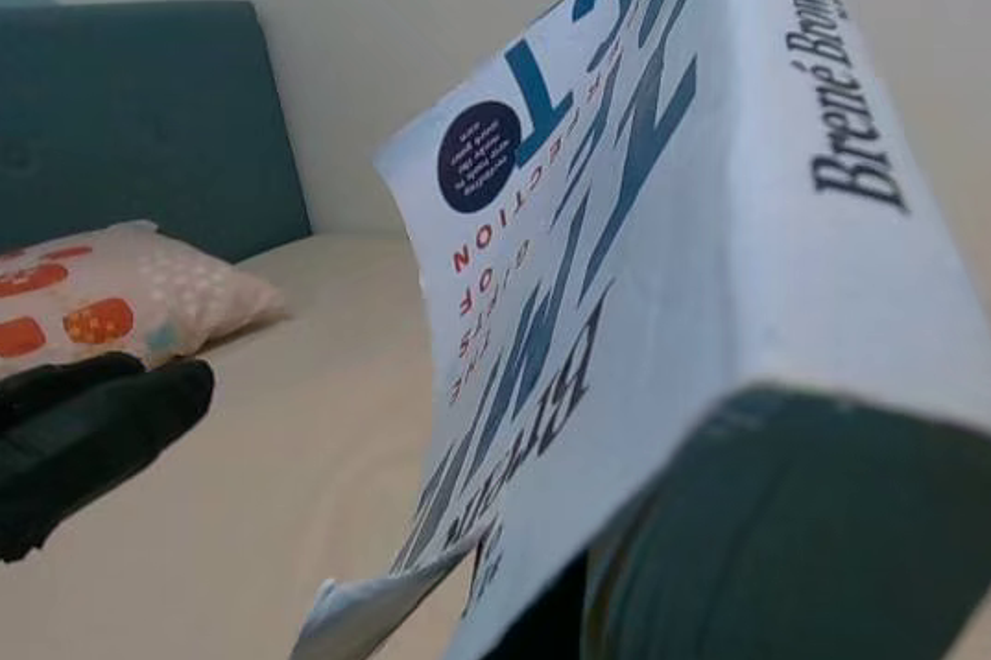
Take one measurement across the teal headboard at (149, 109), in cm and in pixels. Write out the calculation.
Physical span ~ 33.3 cm
Edge pixels: (149, 4), (149, 218)
Span in the image = 218 - 4 = 214 px
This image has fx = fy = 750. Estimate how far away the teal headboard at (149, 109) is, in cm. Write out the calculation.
Depth = focal length * physical span / span in the image = 750 * 33.3 / 214 = 116.7 cm
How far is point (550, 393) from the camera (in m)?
0.116
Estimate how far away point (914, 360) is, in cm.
6.1
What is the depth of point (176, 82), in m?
1.195
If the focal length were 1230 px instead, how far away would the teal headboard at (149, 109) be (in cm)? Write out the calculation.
Depth = focal length * physical span / span in the image = 1230 * 33.3 / 214 = 191.4 cm
